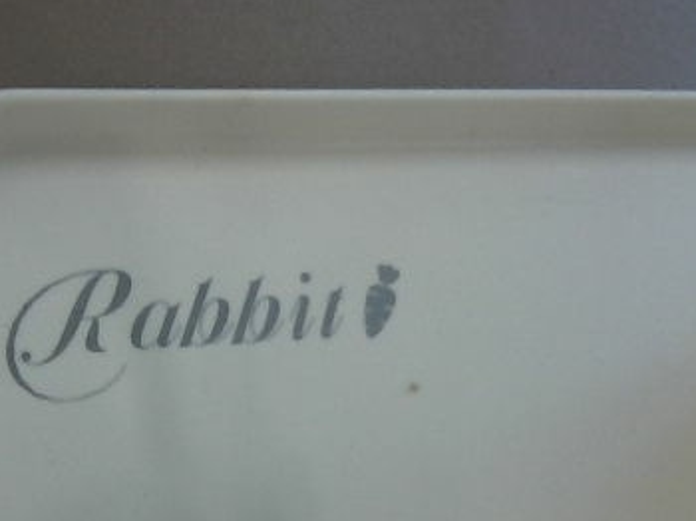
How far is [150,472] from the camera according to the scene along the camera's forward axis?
0.190m

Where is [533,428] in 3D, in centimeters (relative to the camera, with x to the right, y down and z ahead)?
(4.3, 4.0, 22.0)

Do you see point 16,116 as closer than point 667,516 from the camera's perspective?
Yes

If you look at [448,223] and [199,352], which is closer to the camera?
[199,352]

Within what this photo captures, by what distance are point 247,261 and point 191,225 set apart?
0.015 metres

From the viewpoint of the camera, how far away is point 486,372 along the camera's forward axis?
0.220 meters

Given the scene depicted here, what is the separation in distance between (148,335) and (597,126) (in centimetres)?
12.4

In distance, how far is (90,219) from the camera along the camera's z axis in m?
0.201

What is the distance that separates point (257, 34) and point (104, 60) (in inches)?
1.48

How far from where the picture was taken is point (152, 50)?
8.50 inches

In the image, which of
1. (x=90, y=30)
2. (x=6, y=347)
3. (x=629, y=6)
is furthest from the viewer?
(x=629, y=6)

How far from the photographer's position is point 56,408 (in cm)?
18.8

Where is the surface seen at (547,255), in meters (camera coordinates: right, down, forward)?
(0.049, -0.001, 0.232)

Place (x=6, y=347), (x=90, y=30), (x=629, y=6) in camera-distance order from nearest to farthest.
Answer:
(x=6, y=347)
(x=90, y=30)
(x=629, y=6)

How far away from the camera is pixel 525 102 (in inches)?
9.19

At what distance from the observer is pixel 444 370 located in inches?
8.52

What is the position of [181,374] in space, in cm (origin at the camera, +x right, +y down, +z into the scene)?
(-3.6, 2.5, 19.8)

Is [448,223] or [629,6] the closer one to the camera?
[448,223]

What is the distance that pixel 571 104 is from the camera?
0.237m

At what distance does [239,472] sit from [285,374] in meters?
0.024

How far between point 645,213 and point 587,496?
7.3 cm

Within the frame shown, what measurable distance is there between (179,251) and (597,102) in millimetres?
112

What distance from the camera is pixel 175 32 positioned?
0.718ft
